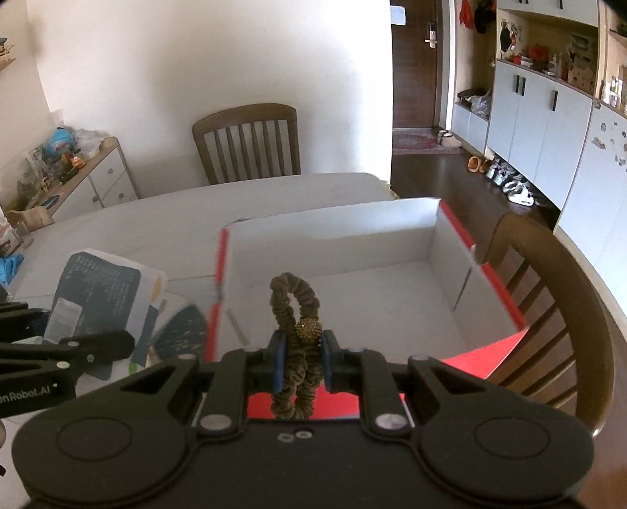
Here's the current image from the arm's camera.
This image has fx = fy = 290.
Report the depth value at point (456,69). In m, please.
approximately 2.194 meters
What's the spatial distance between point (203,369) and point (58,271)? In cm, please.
approximately 67.5 centimeters
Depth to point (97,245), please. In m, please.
approximately 0.537 meters
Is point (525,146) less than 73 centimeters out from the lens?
nope
